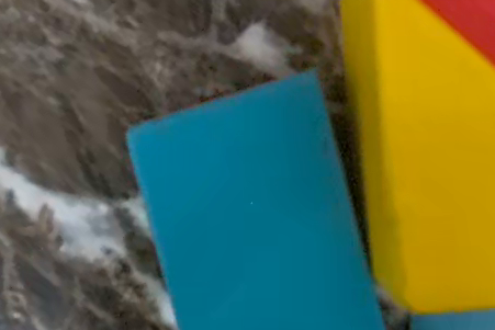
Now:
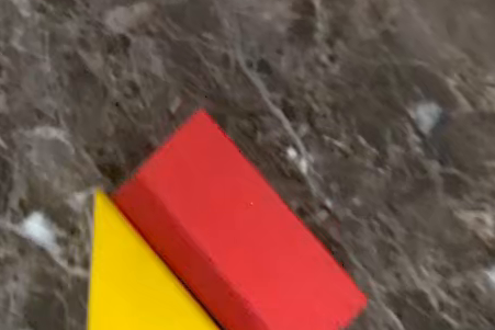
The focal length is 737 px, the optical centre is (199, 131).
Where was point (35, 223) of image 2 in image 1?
[254, 39]
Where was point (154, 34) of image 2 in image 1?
out of view
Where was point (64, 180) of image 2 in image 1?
out of view
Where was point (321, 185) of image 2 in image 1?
out of view
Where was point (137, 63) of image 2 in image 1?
out of view
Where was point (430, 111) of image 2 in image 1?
out of view
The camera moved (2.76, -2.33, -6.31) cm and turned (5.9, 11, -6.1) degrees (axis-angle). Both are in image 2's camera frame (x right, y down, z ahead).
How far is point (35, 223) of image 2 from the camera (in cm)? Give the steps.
In image 1: (254, 39)
Lens distortion: small, but non-square pixels can throw off triangulation
Depth ≈ 18.3 cm
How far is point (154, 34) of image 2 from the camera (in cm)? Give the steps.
In image 1: out of view, so can't triangulate
Depth ≈ 18.9 cm
